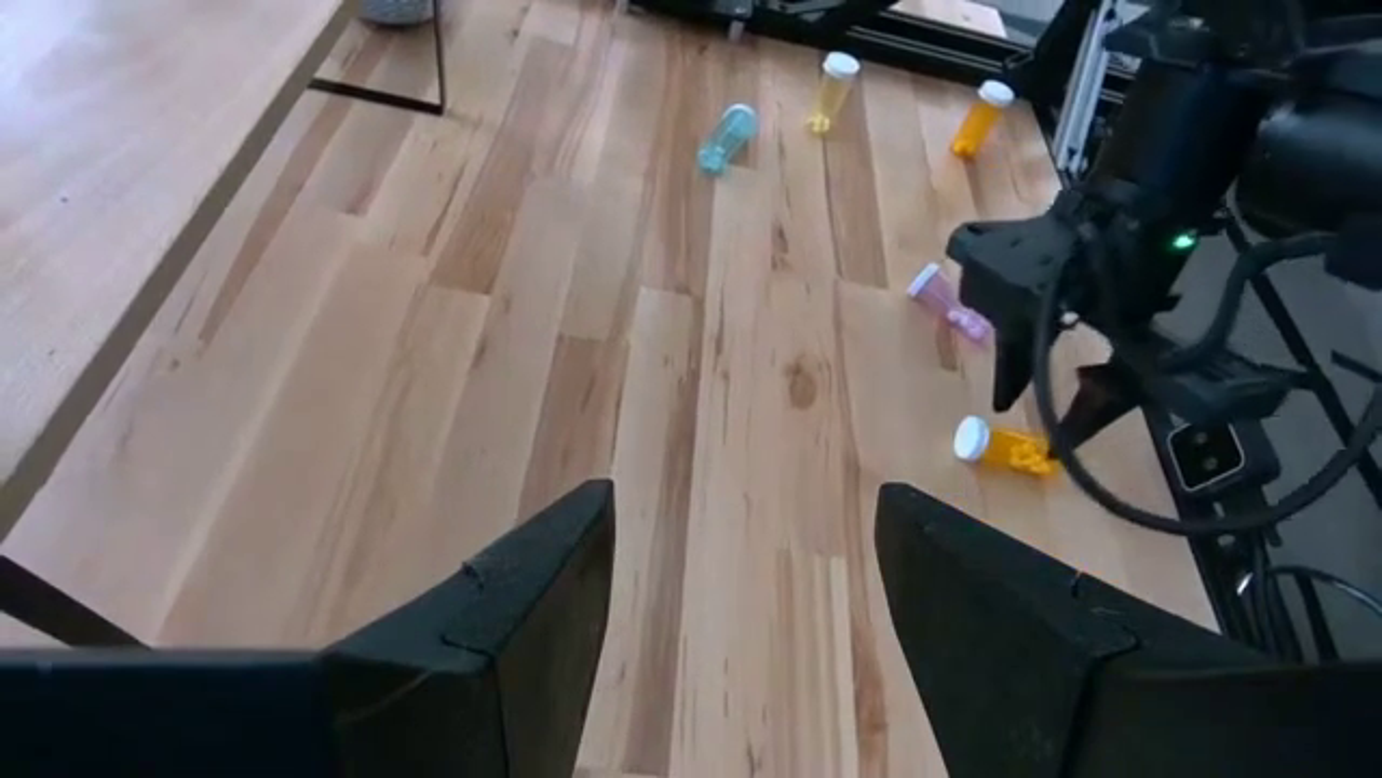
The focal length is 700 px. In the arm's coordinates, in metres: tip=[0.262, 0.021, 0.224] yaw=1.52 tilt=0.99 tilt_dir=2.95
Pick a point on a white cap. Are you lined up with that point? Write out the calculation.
White cap: pixel (972, 433)
Where the gripper would land if it went straight down: (611, 759)
Error right in the image: about 0.206 m
Error up in the image: about 0.181 m
Image right, in the arm's axes = (cos(yaw), sin(yaw)) = (cos(1.52), sin(1.52)) = (0.051, 0.999)
Image up, in the arm's axes = (-sin(yaw), cos(yaw)) = (-0.999, 0.051)
Move = error right * image right + error up * image up = 0.206 * (0.051, 0.999) + 0.181 * (-0.999, 0.051) = (-0.170, 0.215) m
Goal = tip + move = (0.262, 0.021) + (-0.170, 0.215) = (0.092, 0.236) m
Length of the move = sqrt((-0.170)^2 + 0.215^2) = 0.274 m
Lined up (within 0.02 m)? 0.274 >= 0.02, so no
